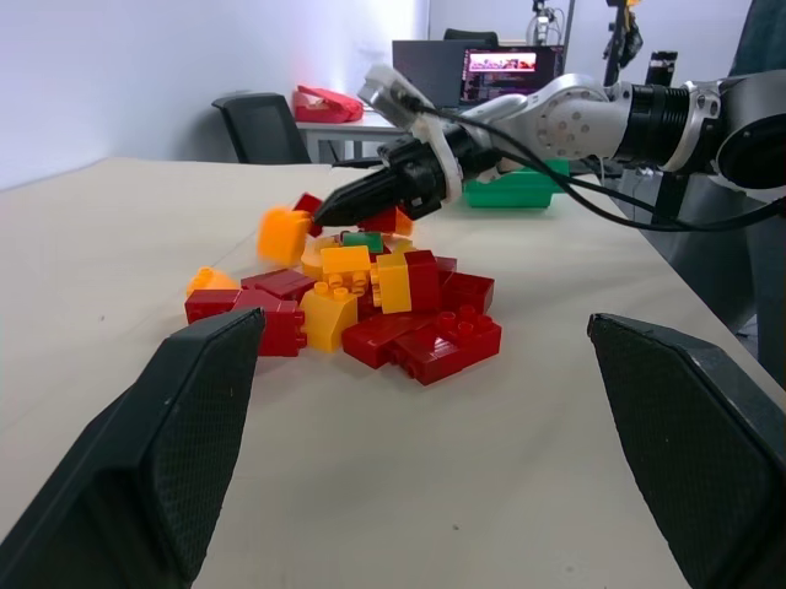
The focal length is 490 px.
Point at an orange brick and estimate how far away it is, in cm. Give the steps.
Position in the image: (285, 233)
Endpoints: (258, 230), (305, 241)
Span in pixels = sqrt((305 - 258)^2 + (241 - 230)^2) = 48 px
True span: about 4.1 cm
Depth = focal length * true span / span in pixels = 490 * 4.1 / 48 = 41.9 cm
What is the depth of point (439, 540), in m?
0.19
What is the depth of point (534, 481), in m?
0.21
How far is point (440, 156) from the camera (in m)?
0.34
